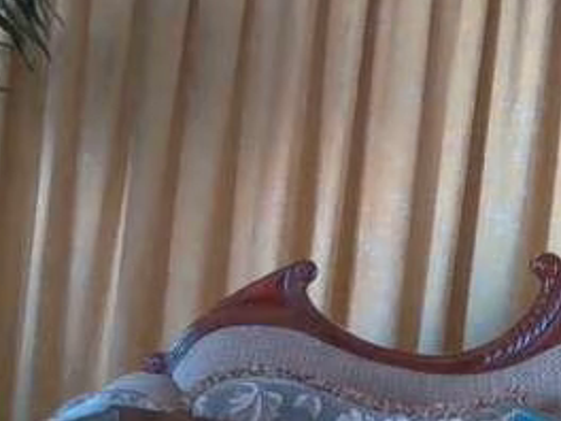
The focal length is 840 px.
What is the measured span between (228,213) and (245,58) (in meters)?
0.470

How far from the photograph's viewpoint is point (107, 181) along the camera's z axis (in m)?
2.572

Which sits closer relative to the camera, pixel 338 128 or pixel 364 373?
pixel 364 373

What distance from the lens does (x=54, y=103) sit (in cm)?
258.1

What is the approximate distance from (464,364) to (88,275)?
1.228 m

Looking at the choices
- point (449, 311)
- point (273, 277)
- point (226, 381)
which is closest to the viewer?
point (226, 381)

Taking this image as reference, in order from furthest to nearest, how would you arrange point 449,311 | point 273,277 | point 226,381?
point 449,311 > point 273,277 > point 226,381

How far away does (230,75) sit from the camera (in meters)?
2.537

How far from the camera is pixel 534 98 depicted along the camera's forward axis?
95.71 inches

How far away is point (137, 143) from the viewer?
2.563 m

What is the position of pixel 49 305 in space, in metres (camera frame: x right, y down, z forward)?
(-0.710, 0.292, 2.567)

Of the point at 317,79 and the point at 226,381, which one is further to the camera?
the point at 317,79

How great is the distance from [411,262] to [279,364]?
0.762 meters

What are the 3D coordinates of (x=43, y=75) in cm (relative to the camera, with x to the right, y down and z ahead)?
(-73.1, -41.5, 258.6)

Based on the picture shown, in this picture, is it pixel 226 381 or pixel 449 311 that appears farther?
pixel 449 311

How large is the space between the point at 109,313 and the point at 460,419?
125.6 cm

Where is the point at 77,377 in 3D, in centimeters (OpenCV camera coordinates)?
(-63.0, 51.9, 257.9)

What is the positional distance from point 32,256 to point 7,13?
75.7cm

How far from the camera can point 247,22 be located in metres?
2.532

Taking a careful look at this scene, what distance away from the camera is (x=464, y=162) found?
2453mm

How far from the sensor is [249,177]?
2532 millimetres

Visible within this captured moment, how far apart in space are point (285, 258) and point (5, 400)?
38.88 inches

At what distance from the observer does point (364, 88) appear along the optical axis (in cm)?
250.1
